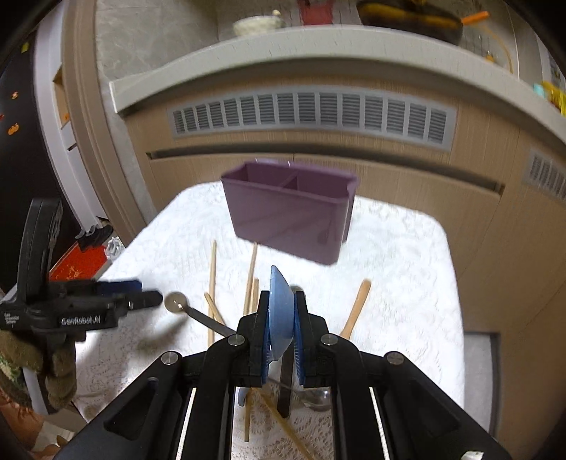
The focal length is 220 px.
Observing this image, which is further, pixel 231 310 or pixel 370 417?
pixel 231 310

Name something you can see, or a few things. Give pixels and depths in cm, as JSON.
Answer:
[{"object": "purple caddy", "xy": [288, 216], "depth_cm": 27.3}]

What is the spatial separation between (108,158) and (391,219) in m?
0.70

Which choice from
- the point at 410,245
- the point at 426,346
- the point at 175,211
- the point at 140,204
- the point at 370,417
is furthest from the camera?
the point at 140,204

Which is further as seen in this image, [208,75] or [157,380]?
[208,75]

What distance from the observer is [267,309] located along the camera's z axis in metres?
0.10

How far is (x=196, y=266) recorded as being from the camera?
318 millimetres

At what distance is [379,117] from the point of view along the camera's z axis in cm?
28.6

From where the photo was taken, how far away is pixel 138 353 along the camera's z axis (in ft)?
0.68

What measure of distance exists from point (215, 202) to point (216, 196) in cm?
1.8

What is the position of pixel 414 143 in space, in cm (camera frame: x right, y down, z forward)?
(22.1, -16.0, 28.8)

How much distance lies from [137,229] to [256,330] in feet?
2.26

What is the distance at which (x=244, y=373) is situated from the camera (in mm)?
62

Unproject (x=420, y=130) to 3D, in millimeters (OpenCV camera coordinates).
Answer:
(226, -179, 269)

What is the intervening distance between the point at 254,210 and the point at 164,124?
373 millimetres

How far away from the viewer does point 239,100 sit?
344mm

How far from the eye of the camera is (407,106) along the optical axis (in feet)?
0.83

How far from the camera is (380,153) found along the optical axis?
12.97 inches
